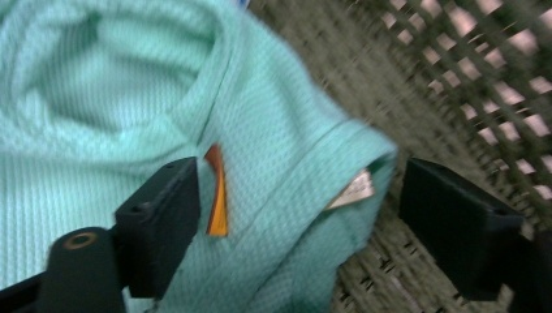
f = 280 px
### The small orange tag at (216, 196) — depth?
I'd say 0.084 m.

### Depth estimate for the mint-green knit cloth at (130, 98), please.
Approximately 0.114 m.

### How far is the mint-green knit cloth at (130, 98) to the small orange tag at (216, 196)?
Best guess: 0.062 m.

